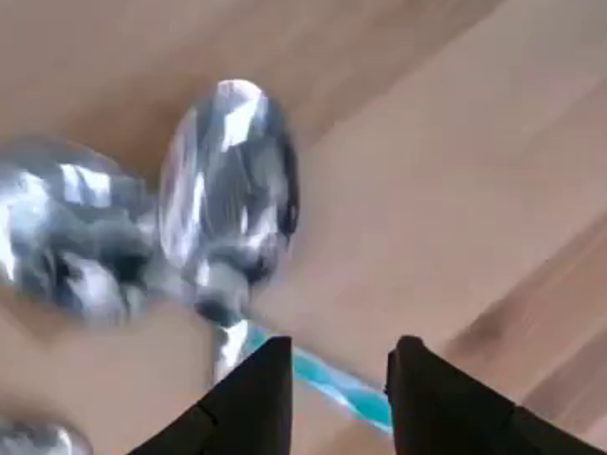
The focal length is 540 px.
In the gripper's frame, where vertically is the blue-green handle at (323, 380) compared with the gripper's line of pointing? Answer in a sentence. Relative to where the jaws point in the wrist view, the blue-green handle at (323, 380) is 4.5 centimetres down.
